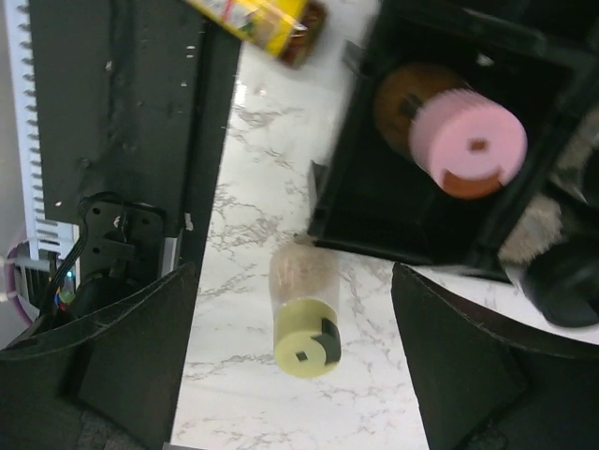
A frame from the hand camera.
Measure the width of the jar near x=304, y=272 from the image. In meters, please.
Around 0.048 m
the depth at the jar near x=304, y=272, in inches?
Around 11.6 in
